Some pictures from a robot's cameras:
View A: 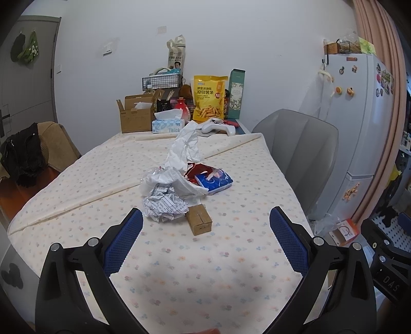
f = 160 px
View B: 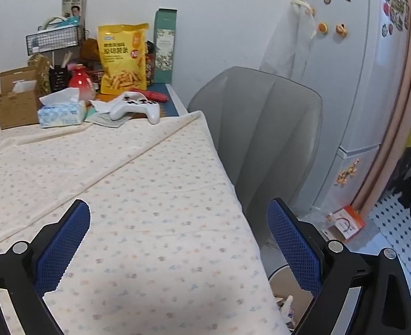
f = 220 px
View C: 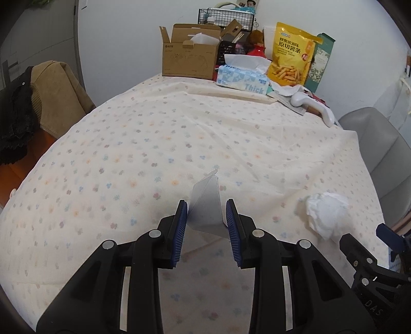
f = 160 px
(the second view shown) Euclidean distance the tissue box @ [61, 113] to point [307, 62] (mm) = 1178
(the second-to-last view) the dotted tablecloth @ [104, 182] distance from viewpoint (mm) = 401
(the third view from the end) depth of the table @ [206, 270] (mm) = 187
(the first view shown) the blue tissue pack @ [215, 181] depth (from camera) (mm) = 343
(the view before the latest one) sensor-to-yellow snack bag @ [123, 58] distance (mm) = 731
